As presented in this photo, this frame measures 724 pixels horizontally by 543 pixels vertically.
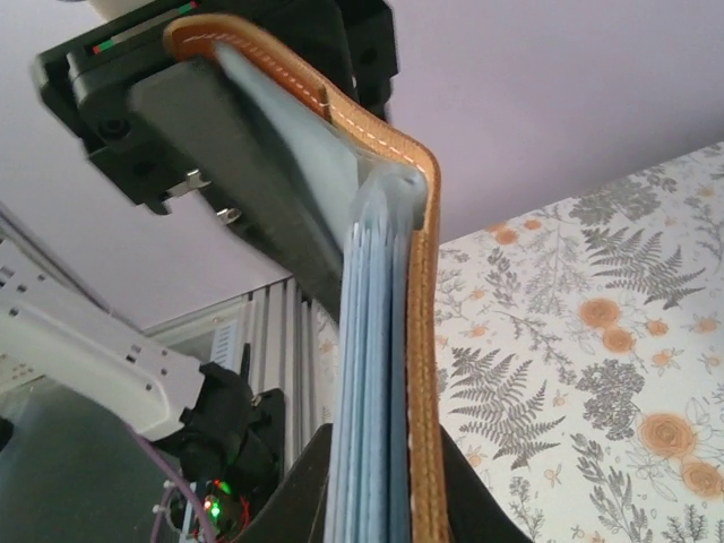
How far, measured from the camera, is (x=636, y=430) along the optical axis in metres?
0.415

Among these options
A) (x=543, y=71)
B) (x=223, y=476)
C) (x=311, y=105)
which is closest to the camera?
(x=311, y=105)

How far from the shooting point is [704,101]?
2.080ft

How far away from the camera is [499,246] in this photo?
2.113 feet

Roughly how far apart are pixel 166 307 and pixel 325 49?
73.0cm

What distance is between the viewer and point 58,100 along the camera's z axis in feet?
0.425

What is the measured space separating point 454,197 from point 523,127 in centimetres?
13.1

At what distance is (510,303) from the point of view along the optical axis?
56.7 cm

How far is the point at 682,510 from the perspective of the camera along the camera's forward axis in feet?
1.184

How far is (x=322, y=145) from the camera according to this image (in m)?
0.115

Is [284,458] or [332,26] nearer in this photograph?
[332,26]

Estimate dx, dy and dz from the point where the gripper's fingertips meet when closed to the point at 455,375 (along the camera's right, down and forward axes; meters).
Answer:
(0.097, 0.078, 0.431)

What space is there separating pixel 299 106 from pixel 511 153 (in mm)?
598

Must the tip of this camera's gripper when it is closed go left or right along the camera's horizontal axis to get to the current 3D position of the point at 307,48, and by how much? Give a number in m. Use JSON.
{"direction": "left", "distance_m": 0.019}

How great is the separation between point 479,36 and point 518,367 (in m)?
0.378

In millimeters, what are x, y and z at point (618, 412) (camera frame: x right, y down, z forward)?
(234, 128, 431)

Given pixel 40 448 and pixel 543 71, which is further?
pixel 40 448

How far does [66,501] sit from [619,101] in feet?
2.833

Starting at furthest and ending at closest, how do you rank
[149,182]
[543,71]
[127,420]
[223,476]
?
[543,71]
[223,476]
[127,420]
[149,182]

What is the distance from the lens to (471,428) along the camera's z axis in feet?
1.563

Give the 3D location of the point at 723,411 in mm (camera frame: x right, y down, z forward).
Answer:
(308, 119, 399)

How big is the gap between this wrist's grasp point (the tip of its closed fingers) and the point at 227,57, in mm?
96

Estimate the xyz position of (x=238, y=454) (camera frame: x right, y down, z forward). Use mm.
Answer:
(-117, 173, 461)

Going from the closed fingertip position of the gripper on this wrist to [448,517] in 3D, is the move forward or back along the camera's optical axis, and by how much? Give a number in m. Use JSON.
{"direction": "back", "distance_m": 0.036}

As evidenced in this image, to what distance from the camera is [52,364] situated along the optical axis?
0.361 meters

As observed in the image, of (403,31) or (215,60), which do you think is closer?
(215,60)

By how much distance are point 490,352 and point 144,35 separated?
47.5 cm
